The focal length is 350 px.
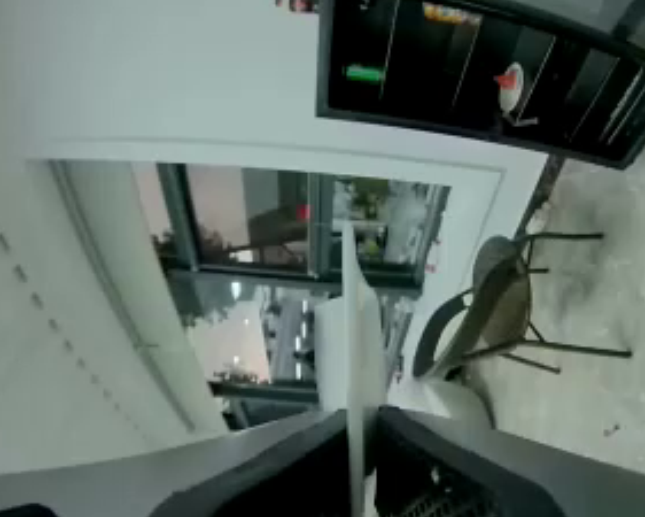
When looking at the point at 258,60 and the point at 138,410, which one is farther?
the point at 138,410

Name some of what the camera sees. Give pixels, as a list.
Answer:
- plate (354,327)

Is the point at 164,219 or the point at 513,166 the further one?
the point at 164,219

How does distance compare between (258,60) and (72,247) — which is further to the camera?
(72,247)

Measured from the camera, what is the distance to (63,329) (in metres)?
2.200

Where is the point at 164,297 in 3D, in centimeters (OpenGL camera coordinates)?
(-112.4, -27.9, -237.5)

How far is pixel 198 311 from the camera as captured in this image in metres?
2.531

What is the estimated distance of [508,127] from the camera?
0.859 meters

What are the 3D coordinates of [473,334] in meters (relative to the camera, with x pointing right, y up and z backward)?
(0.412, -0.213, -0.883)

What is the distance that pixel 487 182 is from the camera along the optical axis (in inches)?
52.05

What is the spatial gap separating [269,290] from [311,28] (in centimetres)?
164.8

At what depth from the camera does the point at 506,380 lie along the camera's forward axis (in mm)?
1612

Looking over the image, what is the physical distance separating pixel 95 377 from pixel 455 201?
3.044 meters

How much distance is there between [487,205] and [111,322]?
8.995 ft

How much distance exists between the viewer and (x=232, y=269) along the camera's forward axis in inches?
86.03

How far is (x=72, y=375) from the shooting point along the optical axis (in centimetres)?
238.9

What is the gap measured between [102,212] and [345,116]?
1.720 metres

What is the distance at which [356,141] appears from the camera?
1284mm
